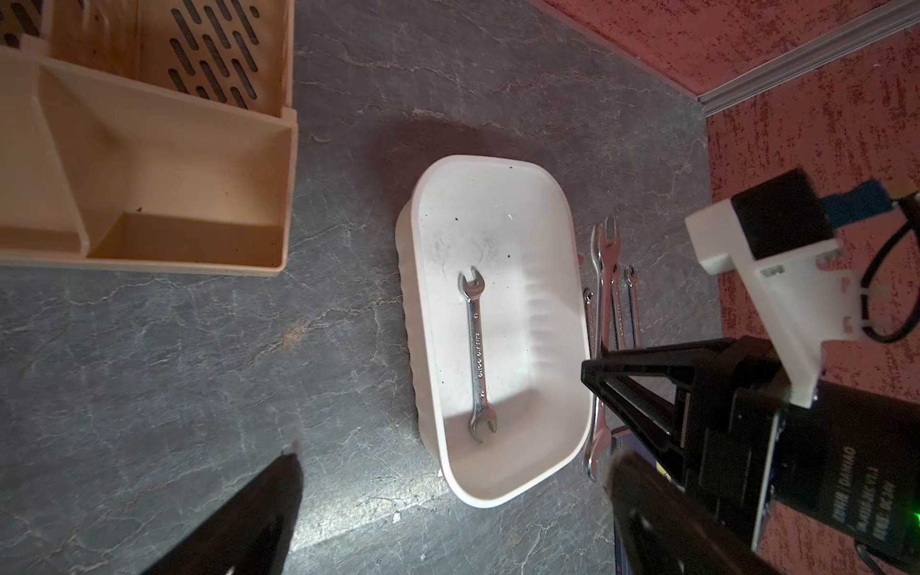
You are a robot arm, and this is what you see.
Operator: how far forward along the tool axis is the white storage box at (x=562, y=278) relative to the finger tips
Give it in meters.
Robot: 0.221 m
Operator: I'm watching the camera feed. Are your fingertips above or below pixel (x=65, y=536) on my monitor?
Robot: above
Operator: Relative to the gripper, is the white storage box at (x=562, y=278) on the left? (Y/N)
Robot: N
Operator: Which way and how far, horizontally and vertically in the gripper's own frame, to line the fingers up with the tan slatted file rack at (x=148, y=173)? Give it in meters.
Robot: 0.184 m left, 0.057 m up
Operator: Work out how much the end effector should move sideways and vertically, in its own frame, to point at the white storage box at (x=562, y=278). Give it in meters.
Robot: 0.104 m right, 0.049 m down
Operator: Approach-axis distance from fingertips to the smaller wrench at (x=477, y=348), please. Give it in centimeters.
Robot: 18.9 cm
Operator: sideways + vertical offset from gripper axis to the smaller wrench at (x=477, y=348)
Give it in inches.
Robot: 0.8 in right, 4.0 in down
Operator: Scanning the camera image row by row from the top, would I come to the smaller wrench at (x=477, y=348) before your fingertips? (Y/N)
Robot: Y
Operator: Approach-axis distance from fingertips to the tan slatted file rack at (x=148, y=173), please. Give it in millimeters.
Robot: 138 mm
